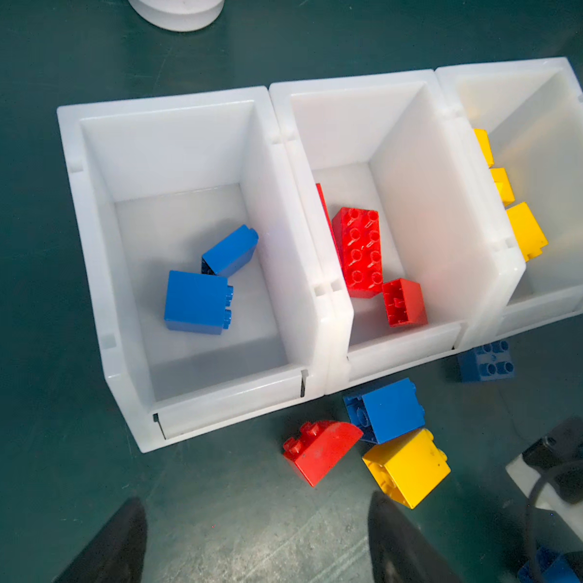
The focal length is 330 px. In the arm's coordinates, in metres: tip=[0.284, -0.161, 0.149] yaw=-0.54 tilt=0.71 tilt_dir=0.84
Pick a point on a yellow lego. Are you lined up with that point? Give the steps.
Yellow lego: pixel (408, 466)
Where the gripper would land, going straight down: (221, 435)
Gap right in the image ≈ 0.122 m
Gap up in the image ≈ -0.018 m
Image right, in the arm's axes = (cos(yaw), sin(yaw)) = (cos(-0.54), sin(-0.54)) = (0.858, -0.514)
Image up, in the arm's axes = (-sin(yaw), cos(yaw)) = (0.514, 0.858)
Move = gap right × image right + gap up × image up = 0.122 × (0.858, -0.514) + (-0.018) × (0.514, 0.858) = (0.095, -0.078) m
New position = tip + move = (0.284, -0.161) + (0.095, -0.078) = (0.379, -0.239) m
Distance to move = √(0.095² + (-0.078)²) = 0.123 m
Lined up (within 0.02 m)? 0.123 ≥ 0.02, so no
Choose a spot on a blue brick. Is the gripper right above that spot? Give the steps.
Blue brick: pixel (385, 411)
Where the gripper would land, going straight down: (221, 435)
Gap right in the image ≈ 0.108 m
Gap up in the image ≈ 0.015 m
Image right, in the arm's axes = (cos(yaw), sin(yaw)) = (cos(-0.54), sin(-0.54)) = (0.858, -0.514)
Image up, in the arm's axes = (-sin(yaw), cos(yaw)) = (0.514, 0.858)
Move = gap right × image right + gap up × image up = 0.108 × (0.858, -0.514) + 0.015 × (0.514, 0.858) = (0.100, -0.043) m
New position = tip + move = (0.284, -0.161) + (0.100, -0.043) = (0.384, -0.204) m
Distance to move = √(0.100² + (-0.043)²) = 0.109 m
Lined up (within 0.02 m)? 0.109 ≥ 0.02, so no
